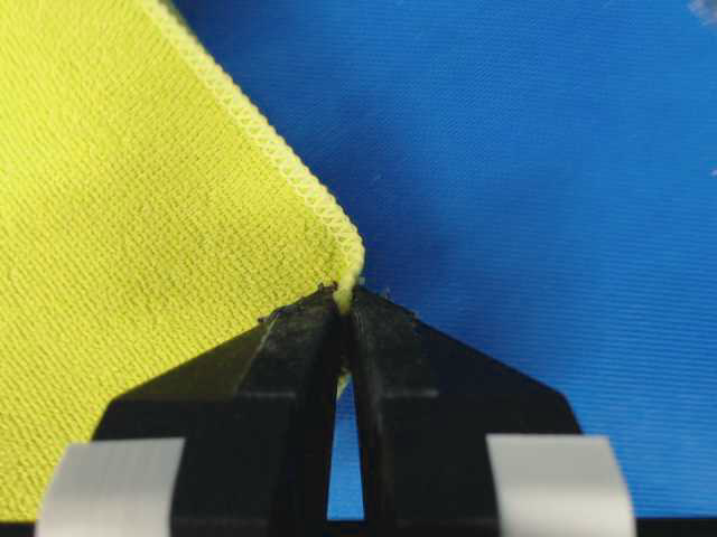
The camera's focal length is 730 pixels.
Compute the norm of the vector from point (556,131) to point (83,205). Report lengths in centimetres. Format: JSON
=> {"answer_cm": 11.7}
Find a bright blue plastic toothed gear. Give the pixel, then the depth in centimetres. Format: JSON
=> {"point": null, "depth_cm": null}
